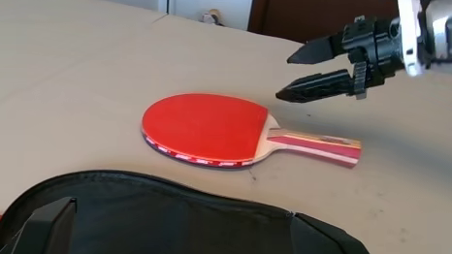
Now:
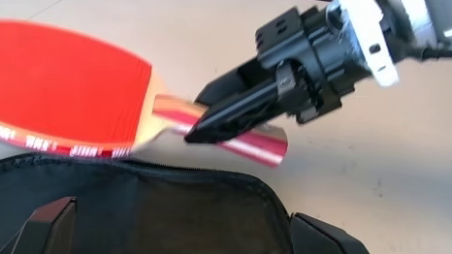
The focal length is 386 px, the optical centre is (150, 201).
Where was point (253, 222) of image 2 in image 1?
[284, 250]
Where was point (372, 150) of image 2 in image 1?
[400, 199]
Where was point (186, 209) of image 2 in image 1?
[225, 233]
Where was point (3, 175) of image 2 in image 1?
[69, 187]
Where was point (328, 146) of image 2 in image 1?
[358, 191]
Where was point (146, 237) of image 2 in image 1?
[189, 252]
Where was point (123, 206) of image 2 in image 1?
[170, 224]
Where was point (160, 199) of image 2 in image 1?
[203, 221]
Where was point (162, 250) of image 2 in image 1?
out of view
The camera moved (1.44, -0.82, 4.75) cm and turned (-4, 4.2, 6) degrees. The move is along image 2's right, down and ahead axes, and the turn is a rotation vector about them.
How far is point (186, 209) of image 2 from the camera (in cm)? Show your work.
Same point in image 1: (225, 233)
Lens distortion: small
Corrected for the turn = (225, 233) rotated by (4, -4.2, -6) degrees = (197, 199)
Parallax in x = 197 - 186 = 11 px
Pixels from centre = 197 - 150 = 47 px
Depth = (focal length × move right - pixels from centre × move ahead) / parallax = (386 × 1.44 - 47 × 4.75) / 11 = (555.84 - 223.25) / 11 = 332.59 / 11 = 30.2 cm
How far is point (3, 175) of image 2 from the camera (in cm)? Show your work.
Same point in image 1: (69, 187)
Lens distortion: small
Corrected for the turn = (69, 187) rotated by (4, -4.2, -6) degrees = (36, 170)
Parallax in x = 36 - 3 = 33 px
Pixels from centre = 36 - 150 = -114 px
Depth = (focal length × move right - pixels from centre × move ahead) / parallax = (386 × 1.44 - (-114) × 4.75) / 33 = (555.84 - (-541.5)) / 33 = 1097.34 / 33 = 33.3 cm
